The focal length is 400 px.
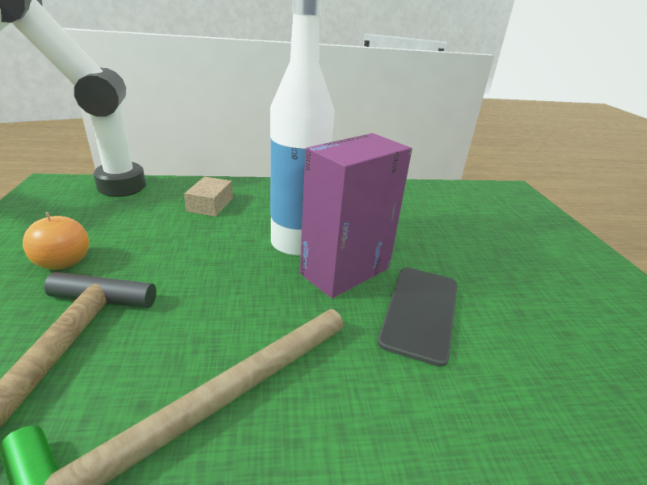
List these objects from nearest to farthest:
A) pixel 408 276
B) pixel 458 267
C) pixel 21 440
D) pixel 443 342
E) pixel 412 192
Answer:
pixel 21 440, pixel 443 342, pixel 408 276, pixel 458 267, pixel 412 192

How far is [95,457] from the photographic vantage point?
27.7 cm

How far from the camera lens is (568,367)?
0.41 metres

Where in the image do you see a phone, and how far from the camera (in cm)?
[420,317], 44.6 cm

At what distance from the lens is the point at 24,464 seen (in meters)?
0.27

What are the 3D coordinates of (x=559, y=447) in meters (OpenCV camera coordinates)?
(0.196, 0.170, 0.335)

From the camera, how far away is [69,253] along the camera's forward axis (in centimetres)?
46.4

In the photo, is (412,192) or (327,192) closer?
(327,192)

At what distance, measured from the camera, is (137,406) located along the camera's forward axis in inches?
13.39

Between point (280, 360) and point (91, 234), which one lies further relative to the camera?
point (91, 234)

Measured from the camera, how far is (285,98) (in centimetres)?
45.1

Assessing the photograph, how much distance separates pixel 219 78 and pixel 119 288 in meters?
0.65

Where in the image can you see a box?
(209, 196)

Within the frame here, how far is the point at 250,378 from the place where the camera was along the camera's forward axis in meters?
0.35

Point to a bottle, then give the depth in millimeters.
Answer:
[297,126], 454 millimeters

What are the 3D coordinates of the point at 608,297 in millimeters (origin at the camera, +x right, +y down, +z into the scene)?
(365, 70, 515)

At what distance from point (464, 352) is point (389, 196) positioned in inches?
7.31

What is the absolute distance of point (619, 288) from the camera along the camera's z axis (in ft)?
1.75

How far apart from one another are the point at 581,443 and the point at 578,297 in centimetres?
22.3

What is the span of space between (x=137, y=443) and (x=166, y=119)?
2.705 ft
